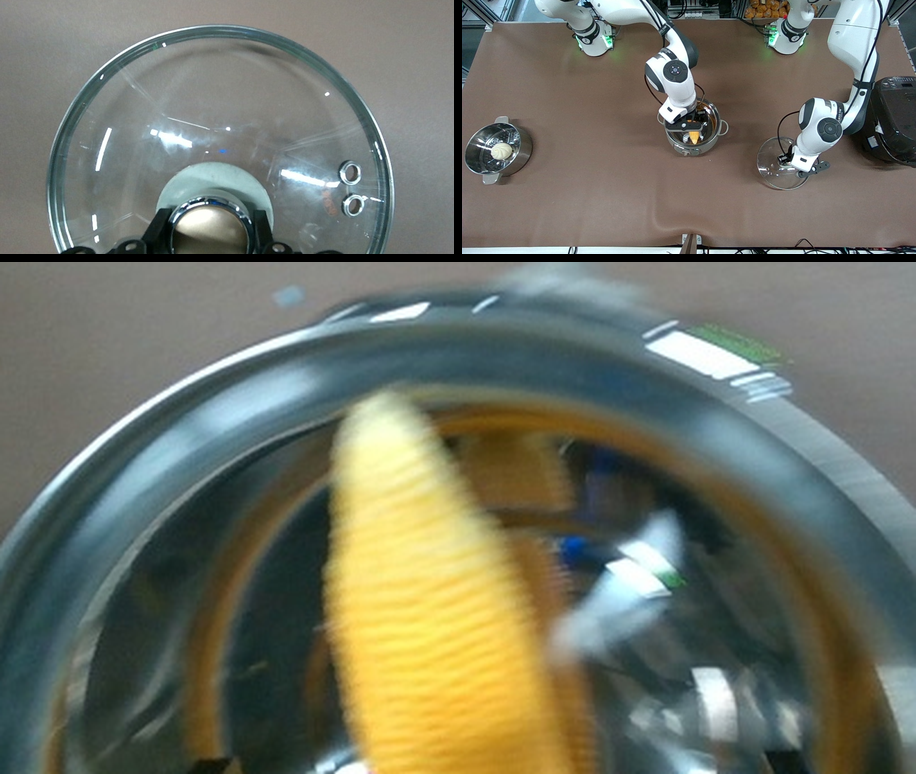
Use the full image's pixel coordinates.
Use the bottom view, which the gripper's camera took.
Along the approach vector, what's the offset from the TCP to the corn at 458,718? approximately 2.2cm
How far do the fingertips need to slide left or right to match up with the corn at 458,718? 1.2cm left
